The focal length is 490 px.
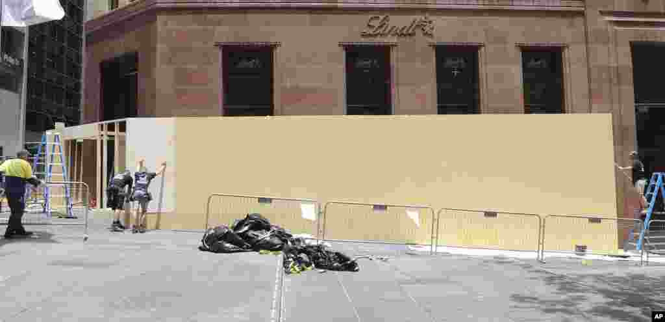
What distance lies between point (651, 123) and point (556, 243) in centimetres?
932

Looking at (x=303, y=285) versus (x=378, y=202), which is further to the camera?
(x=378, y=202)

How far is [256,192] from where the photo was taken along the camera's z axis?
13.1m

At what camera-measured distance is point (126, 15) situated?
17.8 meters

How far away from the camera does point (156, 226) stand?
13.0 metres

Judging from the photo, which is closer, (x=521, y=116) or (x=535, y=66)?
(x=521, y=116)

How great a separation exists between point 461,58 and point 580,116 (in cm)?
550

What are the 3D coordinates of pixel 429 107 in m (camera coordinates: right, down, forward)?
(3.32, -1.82, 16.89)

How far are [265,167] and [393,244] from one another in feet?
12.8

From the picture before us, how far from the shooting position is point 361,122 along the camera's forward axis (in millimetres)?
13203

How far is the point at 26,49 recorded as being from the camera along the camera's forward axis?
79.2 ft

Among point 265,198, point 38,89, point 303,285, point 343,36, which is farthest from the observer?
point 38,89

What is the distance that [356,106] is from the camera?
17.5 meters

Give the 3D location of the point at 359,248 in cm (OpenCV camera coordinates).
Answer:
(64, 206, 1167)

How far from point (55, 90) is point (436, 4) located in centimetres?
4390

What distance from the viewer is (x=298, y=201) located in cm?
1283

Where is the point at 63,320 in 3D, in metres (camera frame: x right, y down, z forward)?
(-2.99, 1.77, 5.50)

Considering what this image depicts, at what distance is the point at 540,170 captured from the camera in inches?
524

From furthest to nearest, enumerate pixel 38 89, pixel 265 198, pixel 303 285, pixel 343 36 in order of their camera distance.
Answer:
1. pixel 38 89
2. pixel 343 36
3. pixel 265 198
4. pixel 303 285

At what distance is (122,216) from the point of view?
13141 millimetres

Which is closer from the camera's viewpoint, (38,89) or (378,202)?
(378,202)

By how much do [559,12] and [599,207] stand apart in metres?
7.72

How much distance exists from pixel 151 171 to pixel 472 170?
335 inches
